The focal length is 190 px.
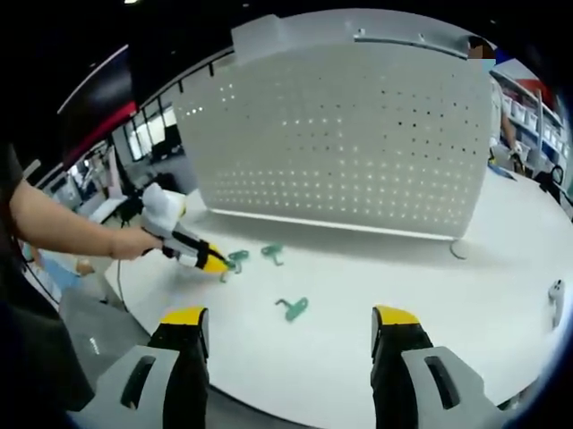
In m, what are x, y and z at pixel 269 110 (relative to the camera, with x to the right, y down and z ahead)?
(-0.039, -0.209, 0.312)

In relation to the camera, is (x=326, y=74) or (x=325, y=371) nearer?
(x=325, y=371)

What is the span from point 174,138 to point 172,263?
2.79 meters

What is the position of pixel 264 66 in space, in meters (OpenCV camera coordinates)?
(-0.046, -0.281, 0.257)

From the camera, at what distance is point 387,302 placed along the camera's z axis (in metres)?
0.25

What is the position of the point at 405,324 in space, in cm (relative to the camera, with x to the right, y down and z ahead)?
(5.8, 5.2, 7.2)

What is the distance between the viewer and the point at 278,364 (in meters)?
0.20

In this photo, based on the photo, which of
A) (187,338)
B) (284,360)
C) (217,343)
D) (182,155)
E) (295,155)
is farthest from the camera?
(182,155)

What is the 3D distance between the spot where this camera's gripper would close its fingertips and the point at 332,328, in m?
0.15

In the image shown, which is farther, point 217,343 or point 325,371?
point 217,343

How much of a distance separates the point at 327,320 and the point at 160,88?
5610 mm

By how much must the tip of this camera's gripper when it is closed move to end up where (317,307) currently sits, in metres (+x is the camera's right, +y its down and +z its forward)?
(0.031, 0.078, 0.139)

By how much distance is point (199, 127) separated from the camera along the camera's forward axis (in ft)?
1.28

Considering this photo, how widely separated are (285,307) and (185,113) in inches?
19.63

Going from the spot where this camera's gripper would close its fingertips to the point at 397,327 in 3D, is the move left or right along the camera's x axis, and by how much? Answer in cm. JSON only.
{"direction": "right", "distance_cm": 4.2}

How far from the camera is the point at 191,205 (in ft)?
2.10

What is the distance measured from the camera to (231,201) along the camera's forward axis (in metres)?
0.50

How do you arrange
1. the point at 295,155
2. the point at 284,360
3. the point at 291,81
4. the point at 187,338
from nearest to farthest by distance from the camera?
the point at 187,338 → the point at 284,360 → the point at 291,81 → the point at 295,155

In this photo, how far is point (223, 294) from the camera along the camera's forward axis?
0.31 metres

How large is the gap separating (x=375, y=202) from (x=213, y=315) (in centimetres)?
36.3

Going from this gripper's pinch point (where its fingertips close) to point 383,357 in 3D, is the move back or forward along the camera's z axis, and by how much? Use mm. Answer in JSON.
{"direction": "back", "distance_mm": 69}

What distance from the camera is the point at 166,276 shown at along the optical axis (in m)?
0.36

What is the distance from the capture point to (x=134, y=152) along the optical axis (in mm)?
3639

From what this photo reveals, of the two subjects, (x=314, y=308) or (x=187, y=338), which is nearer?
(x=187, y=338)

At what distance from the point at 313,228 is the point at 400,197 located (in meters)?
0.20

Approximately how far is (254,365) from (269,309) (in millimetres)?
97

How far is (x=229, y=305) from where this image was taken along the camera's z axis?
0.29 metres
